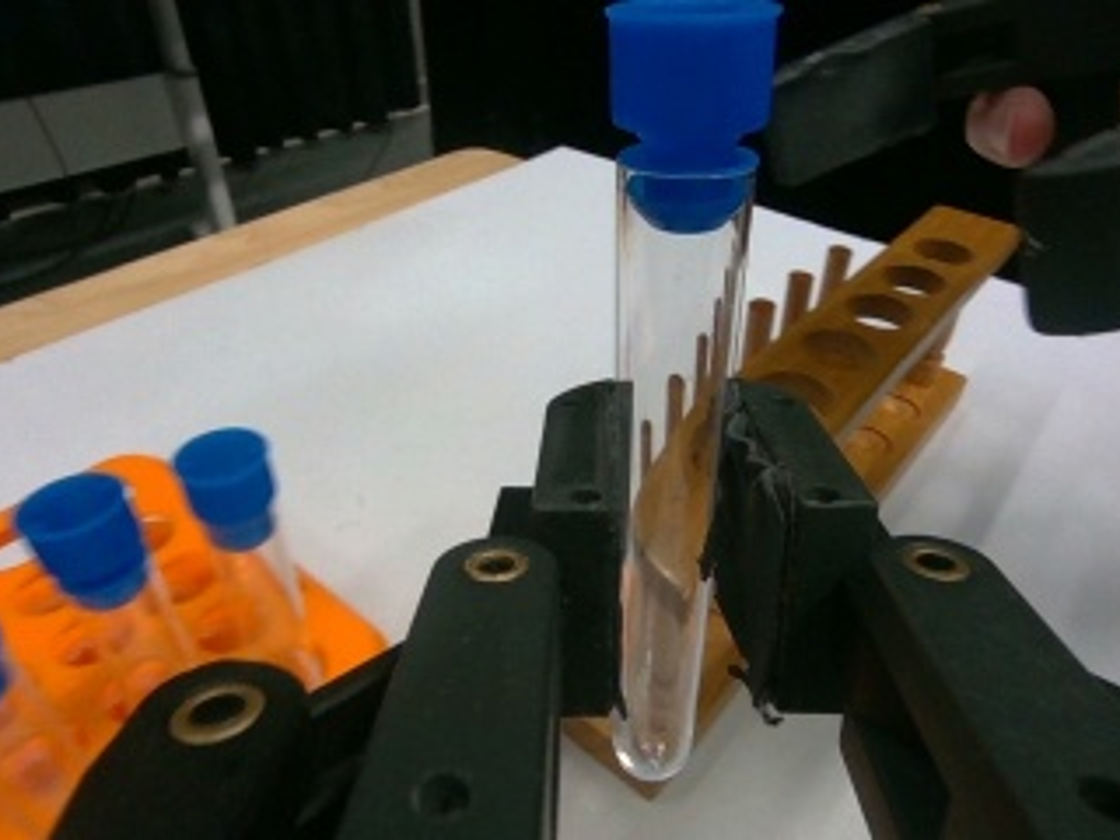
Query: Suppose this photo were printed on window glass so it reads correctly from indoors. Seen from outdoors, is the blue-capped test tube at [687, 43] to the left or right of the blue cap at [75, 516]?
Result: left
Query: With view-space z negative in front of the camera, would the blue cap at [75, 516] or the blue-capped test tube have a z of smaller magnitude? Answer the blue cap at [75, 516] or the blue-capped test tube.
Result: the blue-capped test tube
Query: If you cut the photo in half but wanted to keep the blue cap at [75, 516], which half would you keep, right or left?
Result: left
Query: Rejecting the object shown higher in the frame, which of the blue-capped test tube or the blue cap at [75, 516] would be chosen?
Result: the blue cap
Query: Suppose a haze effect is added that grows stronger toward the bottom of the picture; which of the blue cap at [75, 516] or the blue-capped test tube looks hazier?
Result: the blue cap
Query: A helper must lay a rope straight from the camera to one object. Which requires the longest rope, the blue cap at [75, 516] or the blue-capped test tube?
Result: the blue cap
